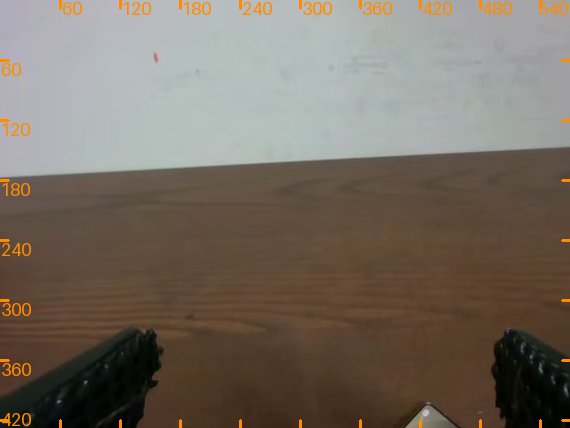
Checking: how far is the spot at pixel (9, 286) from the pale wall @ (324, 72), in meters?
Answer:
Measured in 3D, the distance from the spot at pixel (9, 286) to the pale wall @ (324, 72) is 0.449 m.
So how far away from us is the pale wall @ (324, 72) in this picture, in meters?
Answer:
Seen from the camera, the pale wall @ (324, 72) lies at a depth of 0.547 m.
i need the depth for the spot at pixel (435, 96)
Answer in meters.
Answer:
The camera sees the spot at pixel (435, 96) at a depth of 0.557 m.
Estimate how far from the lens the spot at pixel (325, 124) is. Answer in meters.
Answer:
Seen from the camera, the spot at pixel (325, 124) lies at a depth of 0.587 m.
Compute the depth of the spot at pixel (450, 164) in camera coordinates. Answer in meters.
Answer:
The spot at pixel (450, 164) appears at a camera distance of 0.567 m.
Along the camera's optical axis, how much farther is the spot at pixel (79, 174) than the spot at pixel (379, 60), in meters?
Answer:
With the spot at pixel (379, 60) set to zero depth, the spot at pixel (79, 174) sits at 0.114 m.
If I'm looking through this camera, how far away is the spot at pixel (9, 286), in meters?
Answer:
The camera is separated from the spot at pixel (9, 286) by 0.410 m.
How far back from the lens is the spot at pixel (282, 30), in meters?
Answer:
The distance from the camera to the spot at pixel (282, 30) comes out to 0.523 m.
